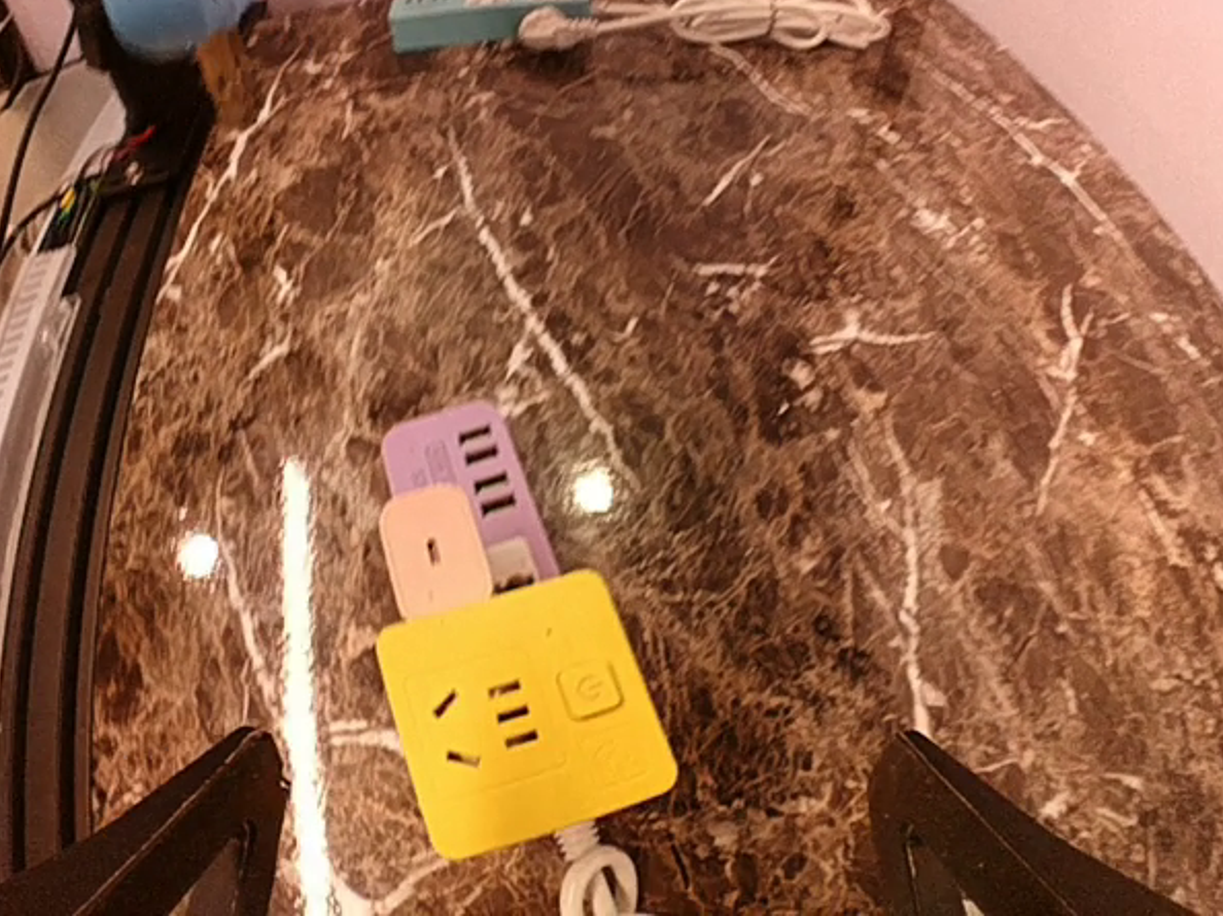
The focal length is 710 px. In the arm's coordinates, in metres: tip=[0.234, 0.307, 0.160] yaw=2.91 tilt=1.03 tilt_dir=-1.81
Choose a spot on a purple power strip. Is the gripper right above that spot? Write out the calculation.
Purple power strip: pixel (462, 447)
Spot straight below the gripper: (578, 801)
Gap right in the picture ≈ -0.043 m
Gap up in the picture ≈ 0.130 m
Picture right, in the arm's axes = (cos(yaw), sin(yaw)) = (cos(2.91), sin(2.91)) = (-0.973, 0.230)
Picture up, in the arm's axes = (-sin(yaw), cos(yaw)) = (-0.230, -0.973)
Move = gap right × picture right + gap up × picture up = -0.043 × (-0.973, 0.230) + 0.130 × (-0.230, -0.973) = (0.012, -0.136) m
Goal = tip + move = (0.234, 0.307) + (0.012, -0.136) = (0.246, 0.171) m
Distance to move = √(0.012² + (-0.136)²) = 0.137 m
Lined up (within 0.02 m)? 0.137 ≥ 0.02, so no
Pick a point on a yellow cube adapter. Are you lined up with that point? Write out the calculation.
Yellow cube adapter: pixel (517, 690)
Spot straight below the gripper: (578, 801)
Gap right in the picture ≈ -0.014 m
Gap up in the picture ≈ 0.026 m
Picture right, in the arm's axes = (cos(yaw), sin(yaw)) = (cos(2.91), sin(2.91)) = (-0.973, 0.230)
Picture up, in the arm's axes = (-sin(yaw), cos(yaw)) = (-0.230, -0.973)
Move = gap right × picture right + gap up × picture up = -0.014 × (-0.973, 0.230) + 0.026 × (-0.230, -0.973) = (0.008, -0.029) m
Goal = tip + move = (0.234, 0.307) + (0.008, -0.029) = (0.242, 0.278) m
Distance to move = √(0.008² + (-0.029)²) = 0.030 m
Lined up (within 0.02 m)? 0.030 ≥ 0.02, so no
